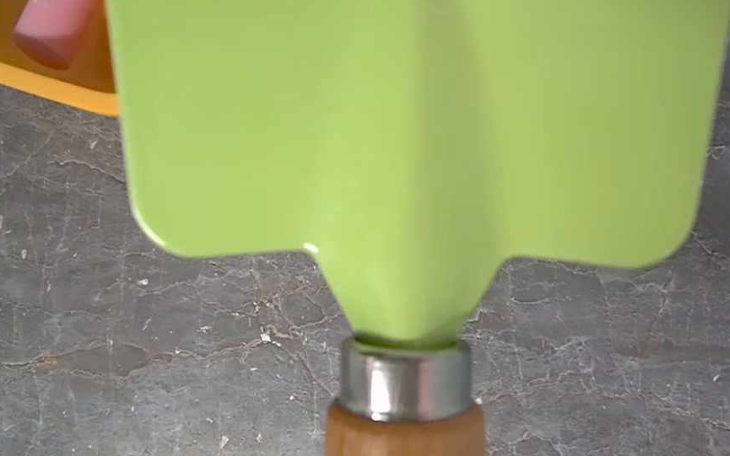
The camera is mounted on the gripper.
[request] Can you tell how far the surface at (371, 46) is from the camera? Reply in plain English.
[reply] Close to 0.073 metres.
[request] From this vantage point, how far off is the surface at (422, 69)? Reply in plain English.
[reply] About 0.073 metres.
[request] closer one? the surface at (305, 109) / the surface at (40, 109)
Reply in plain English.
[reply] Looks like the surface at (305, 109).
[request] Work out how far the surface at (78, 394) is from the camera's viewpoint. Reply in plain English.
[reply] Around 0.303 metres.
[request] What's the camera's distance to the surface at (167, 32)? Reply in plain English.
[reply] It's about 0.071 metres away.
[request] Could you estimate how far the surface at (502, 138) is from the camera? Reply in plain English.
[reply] 0.074 metres or so.
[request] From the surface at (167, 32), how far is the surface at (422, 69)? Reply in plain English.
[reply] Roughly 0.030 metres.
